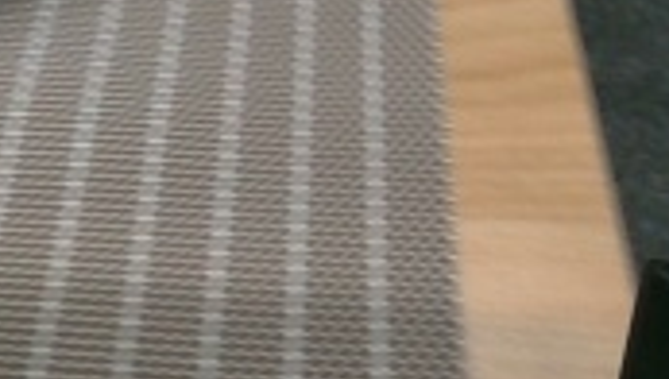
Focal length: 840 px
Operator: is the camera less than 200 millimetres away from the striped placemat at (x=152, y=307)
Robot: Yes.
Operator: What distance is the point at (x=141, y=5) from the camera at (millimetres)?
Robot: 169 millimetres.
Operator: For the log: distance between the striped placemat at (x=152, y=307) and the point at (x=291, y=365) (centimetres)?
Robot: 2.4 centimetres.
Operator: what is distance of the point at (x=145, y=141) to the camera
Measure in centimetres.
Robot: 14.8 centimetres.
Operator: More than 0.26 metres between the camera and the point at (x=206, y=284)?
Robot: No.
